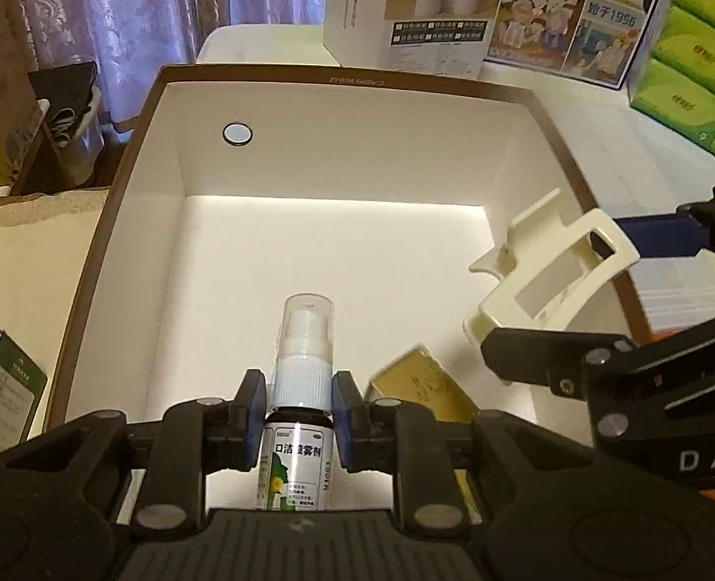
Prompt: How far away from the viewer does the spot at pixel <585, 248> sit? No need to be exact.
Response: It's 18 cm away.

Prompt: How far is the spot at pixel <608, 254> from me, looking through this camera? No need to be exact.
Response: Roughly 18 cm from the viewpoint.

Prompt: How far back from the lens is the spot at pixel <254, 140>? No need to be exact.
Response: 31 cm from the camera.

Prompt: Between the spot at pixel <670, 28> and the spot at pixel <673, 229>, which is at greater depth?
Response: The spot at pixel <670, 28> is deeper.

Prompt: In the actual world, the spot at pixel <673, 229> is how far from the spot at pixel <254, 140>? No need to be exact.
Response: The distance is about 26 cm.

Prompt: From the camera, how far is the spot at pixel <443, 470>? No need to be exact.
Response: Approximately 8 cm.

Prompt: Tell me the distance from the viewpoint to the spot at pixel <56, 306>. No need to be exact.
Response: I'd estimate 58 cm.

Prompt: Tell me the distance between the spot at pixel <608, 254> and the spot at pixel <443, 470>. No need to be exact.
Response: ~15 cm

